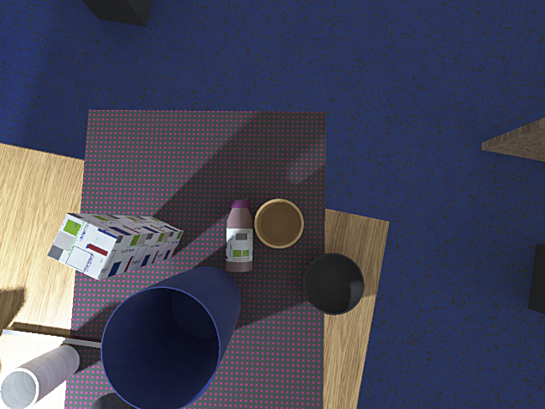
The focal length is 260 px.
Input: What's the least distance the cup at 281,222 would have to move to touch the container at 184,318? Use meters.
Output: 0.083 m
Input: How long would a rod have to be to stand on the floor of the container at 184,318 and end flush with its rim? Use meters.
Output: 0.163 m
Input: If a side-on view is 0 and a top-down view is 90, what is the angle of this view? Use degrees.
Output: 85°
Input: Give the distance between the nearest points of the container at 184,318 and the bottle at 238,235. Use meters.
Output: 0.008 m
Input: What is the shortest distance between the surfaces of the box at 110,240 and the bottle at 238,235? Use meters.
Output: 0.080 m
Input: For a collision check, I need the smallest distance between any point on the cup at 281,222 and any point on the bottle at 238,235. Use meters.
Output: 0.007 m
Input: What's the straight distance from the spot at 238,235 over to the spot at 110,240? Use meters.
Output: 0.177 m
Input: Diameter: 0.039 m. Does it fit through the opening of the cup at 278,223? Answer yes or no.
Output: yes
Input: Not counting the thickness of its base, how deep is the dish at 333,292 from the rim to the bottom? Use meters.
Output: 0.025 m
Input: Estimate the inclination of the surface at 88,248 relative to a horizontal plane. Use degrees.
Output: 0°
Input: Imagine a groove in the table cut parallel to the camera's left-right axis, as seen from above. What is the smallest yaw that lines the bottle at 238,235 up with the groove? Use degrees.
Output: 90°
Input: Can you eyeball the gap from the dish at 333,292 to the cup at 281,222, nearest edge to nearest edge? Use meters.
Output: 0.043 m
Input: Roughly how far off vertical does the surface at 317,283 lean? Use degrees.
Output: 90°
